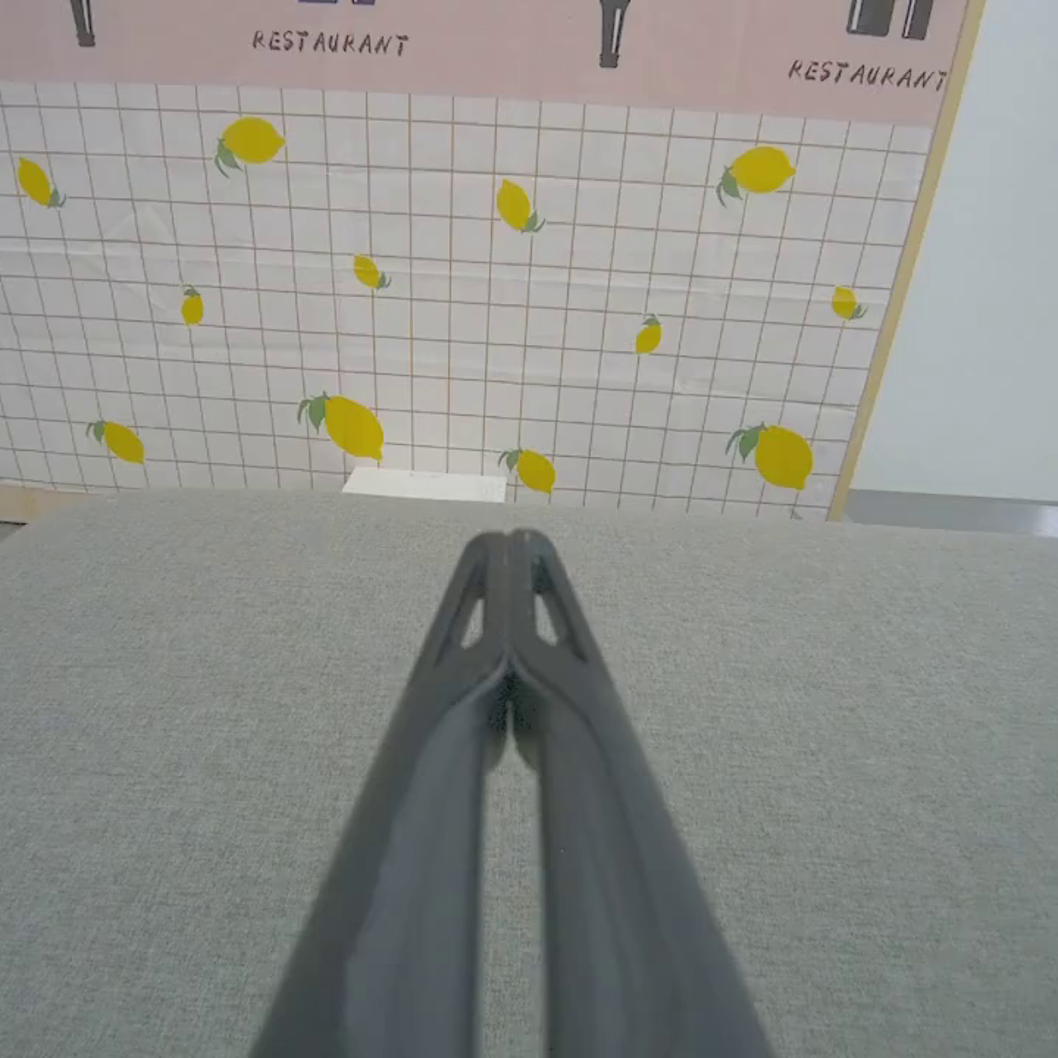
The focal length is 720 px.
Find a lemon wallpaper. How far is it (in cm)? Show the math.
Location: (278, 284)
Edge pixels: (389, 466), (404, 94)
Apparent span = √((404 − 389)² + (466 − 94)²) = 372 px
True span ≈ 46.8 cm
Distance = focal length × true span ÷ apparent span = 720 × 46.8 ÷ 372 = 90.6 cm
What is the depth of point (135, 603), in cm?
37.9
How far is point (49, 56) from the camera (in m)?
0.808
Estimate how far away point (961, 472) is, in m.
1.157
